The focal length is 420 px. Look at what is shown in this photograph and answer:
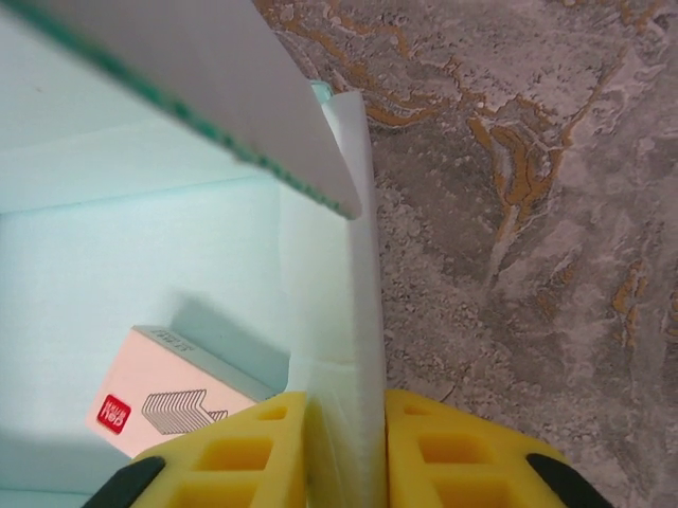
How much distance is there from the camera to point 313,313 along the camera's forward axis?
0.082m

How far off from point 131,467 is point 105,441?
9.0 centimetres

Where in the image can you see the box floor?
(139, 245)

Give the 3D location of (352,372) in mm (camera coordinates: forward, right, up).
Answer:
(76, 2, -22)

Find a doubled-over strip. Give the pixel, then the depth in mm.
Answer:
[339,318], 78 mm

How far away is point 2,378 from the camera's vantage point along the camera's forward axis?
14.8 centimetres

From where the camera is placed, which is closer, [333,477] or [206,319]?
[333,477]

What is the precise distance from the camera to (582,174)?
10.6 centimetres

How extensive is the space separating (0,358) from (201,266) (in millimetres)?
89

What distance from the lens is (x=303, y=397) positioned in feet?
0.286

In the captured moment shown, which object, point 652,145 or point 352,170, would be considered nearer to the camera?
point 352,170

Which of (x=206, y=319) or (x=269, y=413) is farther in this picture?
(x=206, y=319)

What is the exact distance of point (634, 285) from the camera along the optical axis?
101mm

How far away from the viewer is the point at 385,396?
8.4cm

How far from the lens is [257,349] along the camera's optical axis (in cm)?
12.3

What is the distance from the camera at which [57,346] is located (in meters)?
0.142

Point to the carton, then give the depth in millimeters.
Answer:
[175, 407], 109 millimeters

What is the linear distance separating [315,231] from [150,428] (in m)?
0.073

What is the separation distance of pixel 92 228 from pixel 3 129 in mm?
47

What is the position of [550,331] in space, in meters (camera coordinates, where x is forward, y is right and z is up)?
(0.105, 0.054, -0.020)
